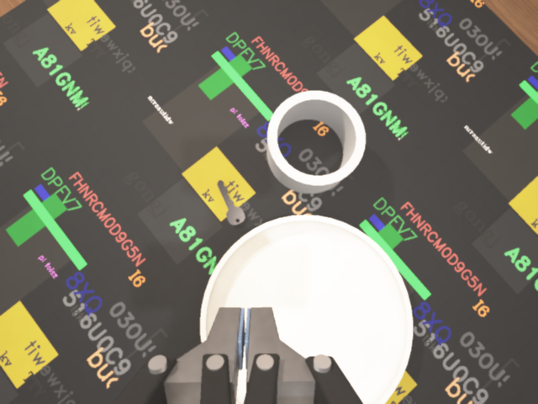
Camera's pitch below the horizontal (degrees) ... 82
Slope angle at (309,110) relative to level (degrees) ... 90
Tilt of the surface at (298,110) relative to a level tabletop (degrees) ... 90
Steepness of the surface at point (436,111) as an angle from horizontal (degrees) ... 0
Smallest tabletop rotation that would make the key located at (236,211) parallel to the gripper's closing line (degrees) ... 65
